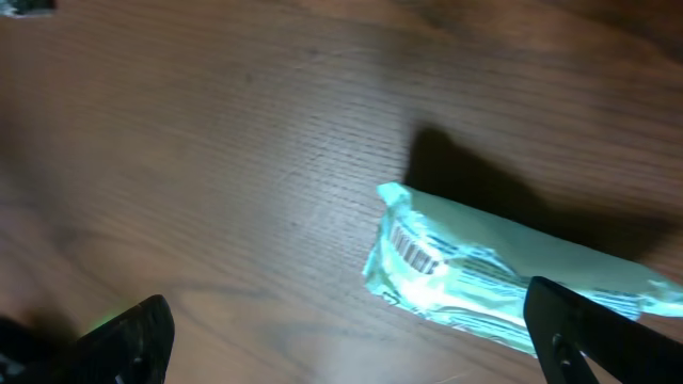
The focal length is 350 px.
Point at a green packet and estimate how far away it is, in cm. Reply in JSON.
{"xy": [456, 259], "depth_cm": 13.9}
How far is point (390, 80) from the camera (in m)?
0.157
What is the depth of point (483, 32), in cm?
13.8
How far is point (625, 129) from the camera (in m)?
0.136
